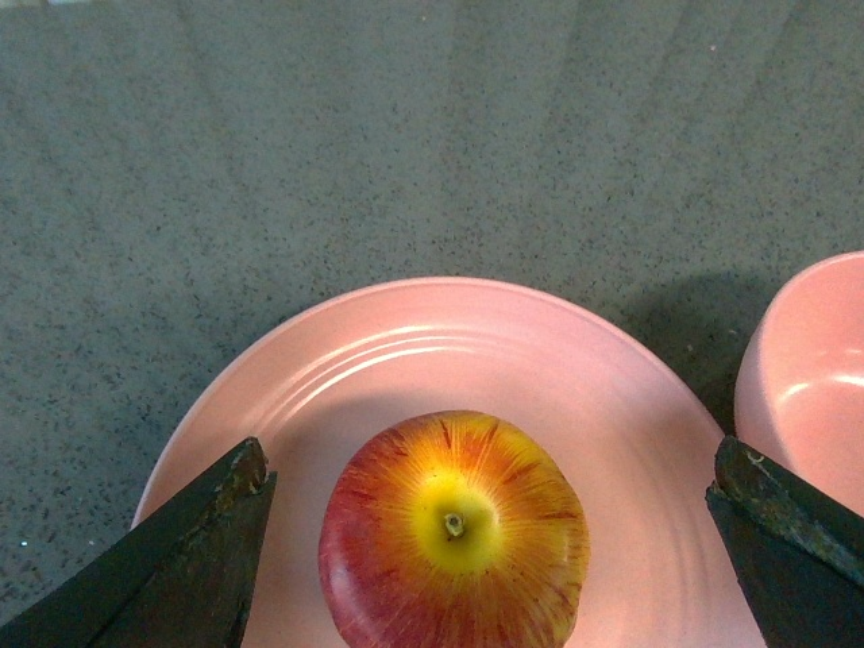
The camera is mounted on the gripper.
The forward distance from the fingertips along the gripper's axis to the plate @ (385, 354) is 4.0 inches.
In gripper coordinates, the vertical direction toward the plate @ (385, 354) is down.
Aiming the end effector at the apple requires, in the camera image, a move down.
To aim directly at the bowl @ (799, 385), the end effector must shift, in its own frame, down.
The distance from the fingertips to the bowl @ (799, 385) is 7.3 inches.
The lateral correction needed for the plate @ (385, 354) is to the left.
